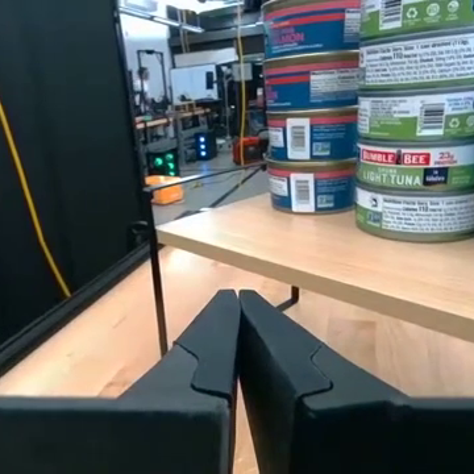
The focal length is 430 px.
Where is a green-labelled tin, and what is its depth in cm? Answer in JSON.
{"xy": [445, 113], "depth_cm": 25.2}
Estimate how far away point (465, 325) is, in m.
0.197
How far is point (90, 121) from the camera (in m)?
1.779
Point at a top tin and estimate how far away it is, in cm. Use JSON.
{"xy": [311, 25], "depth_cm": 31.8}
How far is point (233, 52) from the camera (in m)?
5.321
